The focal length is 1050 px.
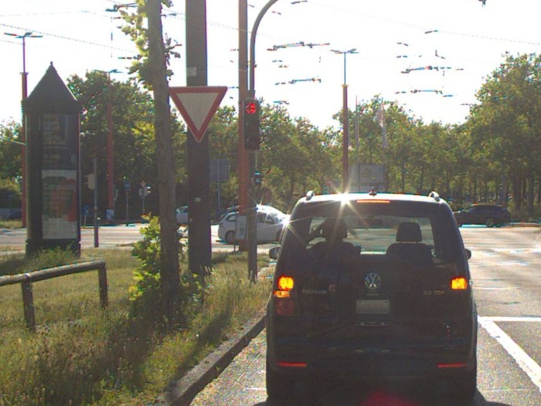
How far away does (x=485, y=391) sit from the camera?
27.0 ft

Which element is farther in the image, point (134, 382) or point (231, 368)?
point (231, 368)

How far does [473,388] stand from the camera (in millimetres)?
8204

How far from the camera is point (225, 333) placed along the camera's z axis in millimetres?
11341

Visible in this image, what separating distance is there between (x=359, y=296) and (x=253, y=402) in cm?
122

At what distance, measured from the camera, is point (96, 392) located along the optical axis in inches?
297

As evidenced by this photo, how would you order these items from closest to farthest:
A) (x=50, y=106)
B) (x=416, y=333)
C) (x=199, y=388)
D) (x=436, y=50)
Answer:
(x=416, y=333) < (x=199, y=388) < (x=50, y=106) < (x=436, y=50)

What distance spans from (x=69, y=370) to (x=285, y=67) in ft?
108

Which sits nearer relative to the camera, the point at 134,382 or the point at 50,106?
the point at 134,382

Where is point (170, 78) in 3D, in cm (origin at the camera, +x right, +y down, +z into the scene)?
(-119, -141, 1272)

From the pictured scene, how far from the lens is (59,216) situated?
3064cm

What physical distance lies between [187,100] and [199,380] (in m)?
6.56

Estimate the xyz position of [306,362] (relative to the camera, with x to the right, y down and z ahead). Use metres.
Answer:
(0.28, 1.16, 8.01)

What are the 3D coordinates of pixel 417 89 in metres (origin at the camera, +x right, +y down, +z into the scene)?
(5.15, -3.80, 36.37)

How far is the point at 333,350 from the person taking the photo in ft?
25.9

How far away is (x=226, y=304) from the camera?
1349cm

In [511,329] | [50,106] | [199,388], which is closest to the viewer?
[199,388]

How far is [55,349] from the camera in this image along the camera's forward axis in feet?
28.6

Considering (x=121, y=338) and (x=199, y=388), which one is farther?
(x=121, y=338)

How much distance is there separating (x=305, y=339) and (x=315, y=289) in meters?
0.37

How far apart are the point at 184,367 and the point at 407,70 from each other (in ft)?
72.3

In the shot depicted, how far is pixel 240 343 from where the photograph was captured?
11.0 meters

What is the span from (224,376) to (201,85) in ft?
19.3
